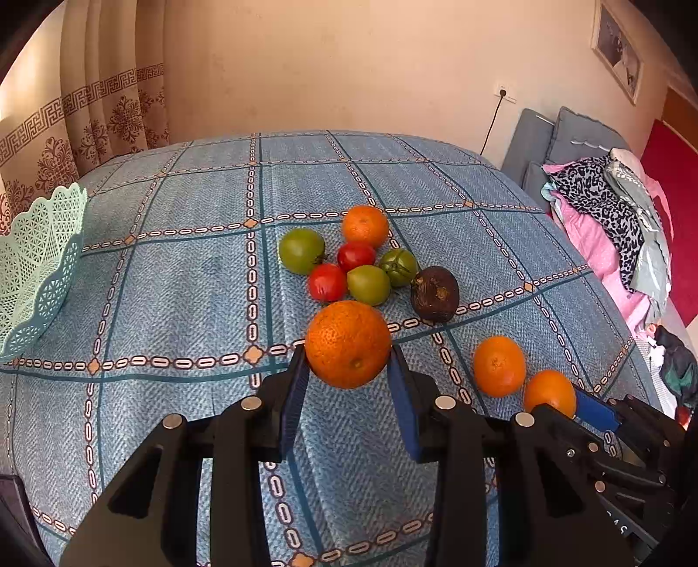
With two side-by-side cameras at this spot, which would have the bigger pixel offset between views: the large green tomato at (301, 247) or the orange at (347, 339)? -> the orange
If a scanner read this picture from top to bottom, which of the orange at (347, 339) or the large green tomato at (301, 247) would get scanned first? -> the large green tomato
